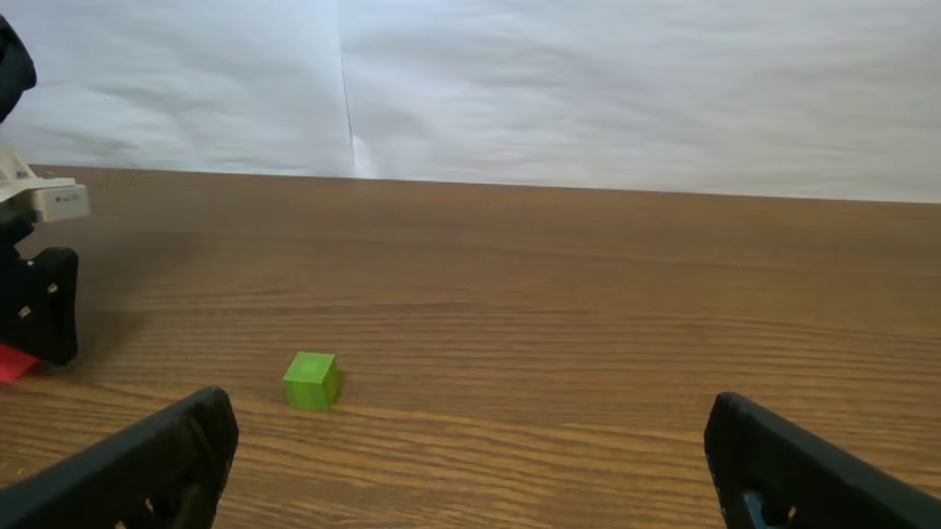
Prompt: How much jaw opening does the small green cube require? Tell me briefly.
Response: 35 mm

